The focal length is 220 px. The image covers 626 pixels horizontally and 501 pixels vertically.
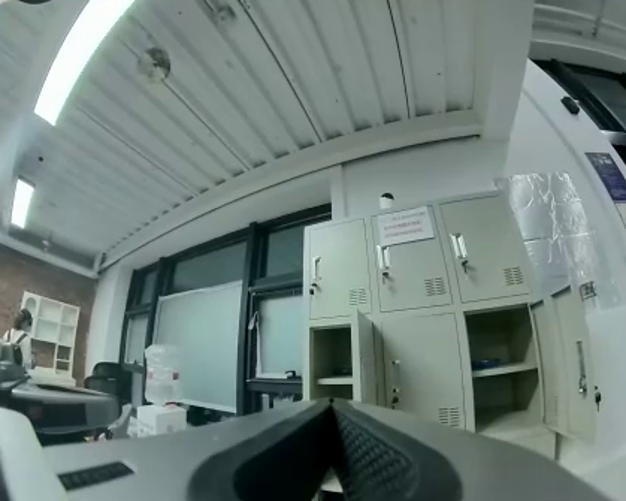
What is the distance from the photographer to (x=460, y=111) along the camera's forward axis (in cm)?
146.2

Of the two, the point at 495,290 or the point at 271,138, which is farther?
the point at 271,138

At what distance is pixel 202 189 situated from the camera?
2353mm

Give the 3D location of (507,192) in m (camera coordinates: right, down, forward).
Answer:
(0.843, -0.293, 0.804)

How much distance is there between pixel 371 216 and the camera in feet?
3.19

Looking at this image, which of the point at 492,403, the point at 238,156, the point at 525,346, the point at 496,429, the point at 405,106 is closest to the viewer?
the point at 496,429

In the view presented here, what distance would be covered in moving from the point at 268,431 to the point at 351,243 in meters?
0.91

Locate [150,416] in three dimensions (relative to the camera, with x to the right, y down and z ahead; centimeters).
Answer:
(-122.1, 113.3, 117.9)

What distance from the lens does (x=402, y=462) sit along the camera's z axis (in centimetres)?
4.5

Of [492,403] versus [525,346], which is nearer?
[525,346]

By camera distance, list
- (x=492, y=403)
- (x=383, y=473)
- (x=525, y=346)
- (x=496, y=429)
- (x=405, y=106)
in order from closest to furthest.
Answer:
1. (x=383, y=473)
2. (x=496, y=429)
3. (x=525, y=346)
4. (x=492, y=403)
5. (x=405, y=106)

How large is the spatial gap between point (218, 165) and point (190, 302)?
1549 millimetres

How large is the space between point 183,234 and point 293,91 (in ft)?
6.63

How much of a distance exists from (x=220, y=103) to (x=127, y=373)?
12.041ft

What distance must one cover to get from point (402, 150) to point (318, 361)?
163.1 centimetres

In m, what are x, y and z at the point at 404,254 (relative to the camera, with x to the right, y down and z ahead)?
(0.351, 0.011, 0.835)

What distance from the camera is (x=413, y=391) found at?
60.8 centimetres

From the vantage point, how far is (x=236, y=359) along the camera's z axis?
6.051 feet

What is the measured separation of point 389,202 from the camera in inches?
38.92

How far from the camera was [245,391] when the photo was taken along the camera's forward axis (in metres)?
1.61

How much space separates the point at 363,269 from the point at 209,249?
2333mm

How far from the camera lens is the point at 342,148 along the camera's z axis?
1.76m

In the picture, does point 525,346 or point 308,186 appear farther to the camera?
point 308,186
